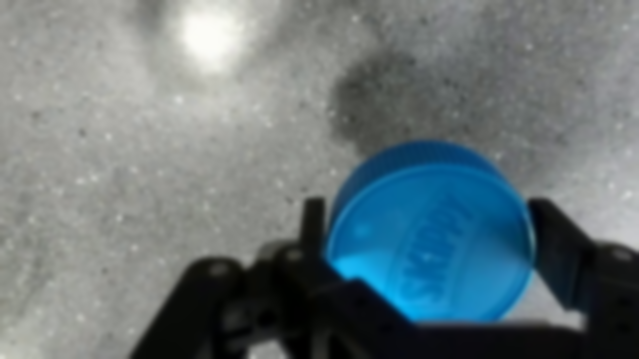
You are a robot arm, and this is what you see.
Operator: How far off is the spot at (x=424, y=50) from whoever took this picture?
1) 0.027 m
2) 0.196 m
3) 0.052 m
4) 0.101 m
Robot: 2) 0.196 m
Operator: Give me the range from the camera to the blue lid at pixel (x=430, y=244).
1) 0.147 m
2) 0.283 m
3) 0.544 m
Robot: 1) 0.147 m
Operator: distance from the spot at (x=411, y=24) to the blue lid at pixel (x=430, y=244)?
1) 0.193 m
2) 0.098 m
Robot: 2) 0.098 m
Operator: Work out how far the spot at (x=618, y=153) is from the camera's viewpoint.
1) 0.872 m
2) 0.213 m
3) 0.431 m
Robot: 2) 0.213 m
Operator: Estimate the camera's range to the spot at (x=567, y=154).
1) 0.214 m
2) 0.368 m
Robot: 1) 0.214 m
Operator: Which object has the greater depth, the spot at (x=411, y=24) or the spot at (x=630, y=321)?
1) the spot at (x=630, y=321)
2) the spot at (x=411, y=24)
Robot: 2) the spot at (x=411, y=24)
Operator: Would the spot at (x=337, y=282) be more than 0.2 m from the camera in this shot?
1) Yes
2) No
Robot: 2) No
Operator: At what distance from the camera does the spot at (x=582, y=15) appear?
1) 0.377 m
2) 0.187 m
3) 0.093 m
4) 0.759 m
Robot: 2) 0.187 m
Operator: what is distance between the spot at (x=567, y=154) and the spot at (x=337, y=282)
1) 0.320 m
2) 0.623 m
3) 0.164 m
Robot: 3) 0.164 m
